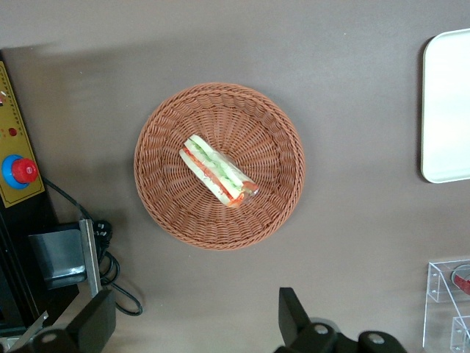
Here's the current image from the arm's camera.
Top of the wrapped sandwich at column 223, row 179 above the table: 13cm
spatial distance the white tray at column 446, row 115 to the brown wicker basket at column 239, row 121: 38cm
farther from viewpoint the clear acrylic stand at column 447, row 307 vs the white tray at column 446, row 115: The clear acrylic stand
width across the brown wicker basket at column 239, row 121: 29cm
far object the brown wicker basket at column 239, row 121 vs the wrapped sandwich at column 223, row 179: The brown wicker basket
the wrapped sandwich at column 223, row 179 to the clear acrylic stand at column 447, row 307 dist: 58cm
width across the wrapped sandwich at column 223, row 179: 5cm
